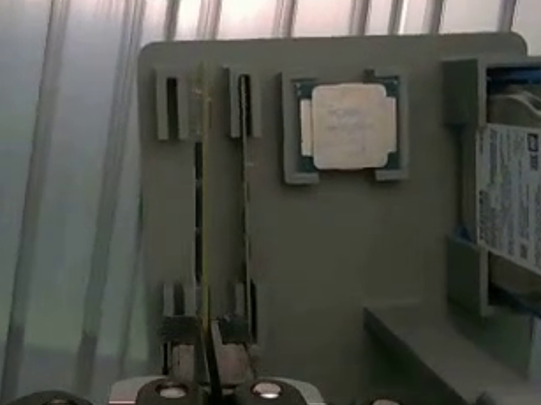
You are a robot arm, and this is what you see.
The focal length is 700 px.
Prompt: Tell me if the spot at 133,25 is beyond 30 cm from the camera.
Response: Yes

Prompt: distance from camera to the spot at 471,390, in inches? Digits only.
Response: 11.2

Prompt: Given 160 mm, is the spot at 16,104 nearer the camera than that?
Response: No

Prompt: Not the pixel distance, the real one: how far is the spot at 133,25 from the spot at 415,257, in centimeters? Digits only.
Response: 19.5

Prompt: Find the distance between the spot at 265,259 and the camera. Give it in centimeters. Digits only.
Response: 37.7

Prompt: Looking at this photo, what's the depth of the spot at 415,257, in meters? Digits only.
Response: 0.393

